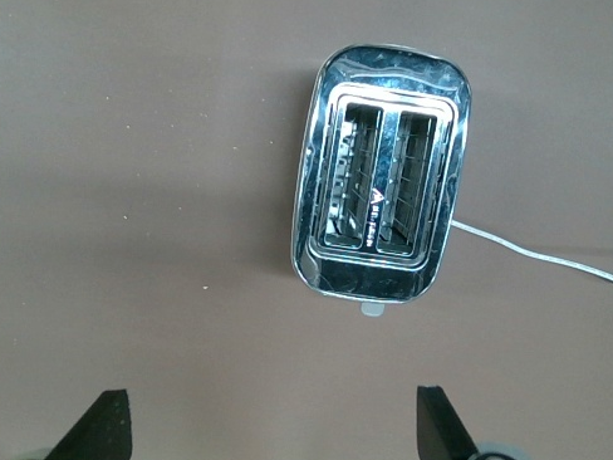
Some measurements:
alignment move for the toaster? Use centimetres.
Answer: right: 8.6, then up: 5.6
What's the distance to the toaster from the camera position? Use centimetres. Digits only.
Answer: 46.0
